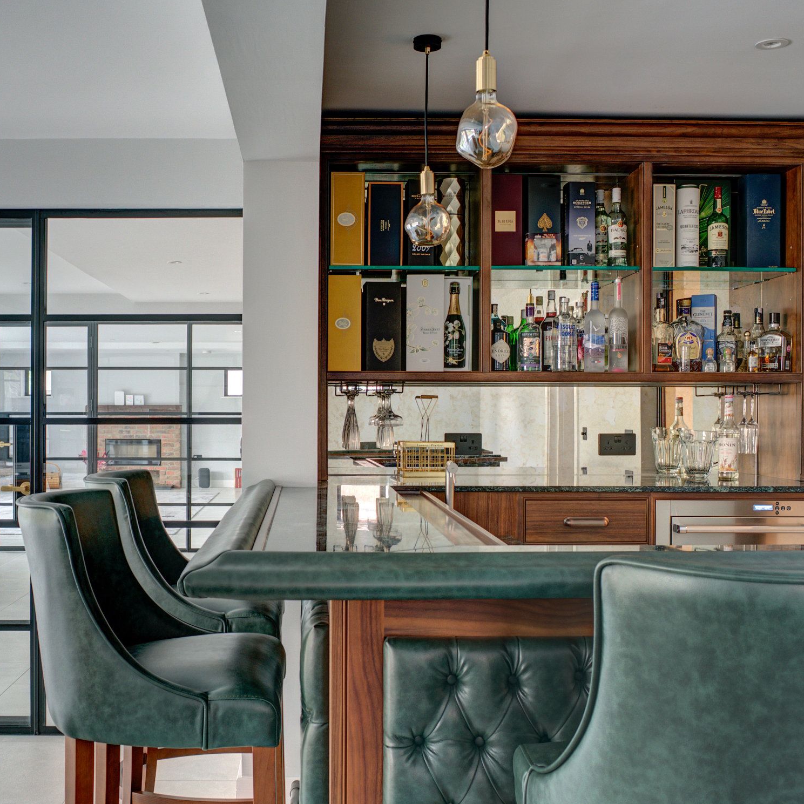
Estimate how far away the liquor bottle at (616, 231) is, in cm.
340.2
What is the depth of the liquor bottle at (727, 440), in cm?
349.2
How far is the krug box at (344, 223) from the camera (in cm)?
327.9
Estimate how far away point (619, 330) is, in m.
3.398
